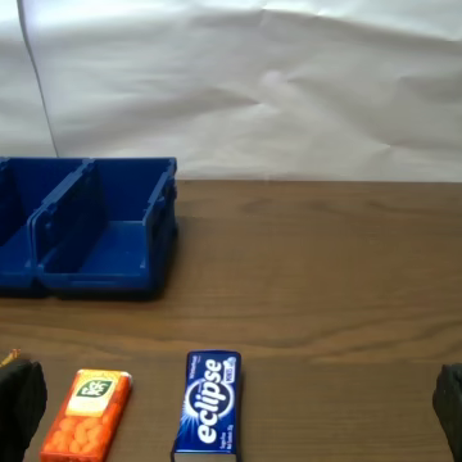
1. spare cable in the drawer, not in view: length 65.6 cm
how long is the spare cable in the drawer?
The spare cable is 65.6 cm long.
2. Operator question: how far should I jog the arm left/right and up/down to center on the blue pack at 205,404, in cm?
2.6 cm left / 14.0 cm down
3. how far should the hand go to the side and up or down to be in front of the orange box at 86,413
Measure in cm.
10.0 cm left / 14.7 cm down
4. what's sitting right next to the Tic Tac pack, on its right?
A blue Eclipse pack is to the right of the Tic Tac pack.
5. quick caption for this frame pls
A wooden table with blue plastic bins at the left and two small candy packs near the front, with dark gripper fingers at the edges.
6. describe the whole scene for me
A brown wood-grain tabletop sits in front of a wrinkled white backdrop, with open blue plastic bins on the left. An orange Tic Tac pack and a blue Eclipse pack lie near the front. Black gripper fingers poke in at the lower left and right edges.
